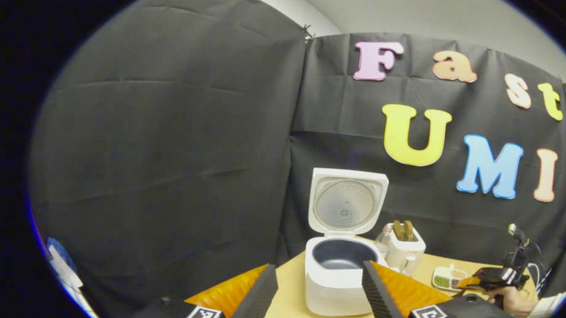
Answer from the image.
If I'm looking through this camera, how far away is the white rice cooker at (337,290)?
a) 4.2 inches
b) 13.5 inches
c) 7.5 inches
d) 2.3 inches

b

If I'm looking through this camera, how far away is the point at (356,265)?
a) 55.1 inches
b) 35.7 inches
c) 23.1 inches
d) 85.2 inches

c

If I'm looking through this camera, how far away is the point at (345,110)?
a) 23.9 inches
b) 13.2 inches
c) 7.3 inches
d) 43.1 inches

d

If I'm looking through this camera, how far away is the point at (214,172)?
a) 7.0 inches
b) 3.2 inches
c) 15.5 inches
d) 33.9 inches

d

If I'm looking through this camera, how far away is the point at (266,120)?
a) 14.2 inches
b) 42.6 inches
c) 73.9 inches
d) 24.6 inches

b

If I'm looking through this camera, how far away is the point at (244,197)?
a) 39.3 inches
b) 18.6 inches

a

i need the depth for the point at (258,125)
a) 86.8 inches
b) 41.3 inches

b

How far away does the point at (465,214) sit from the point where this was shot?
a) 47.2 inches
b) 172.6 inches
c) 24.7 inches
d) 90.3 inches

c

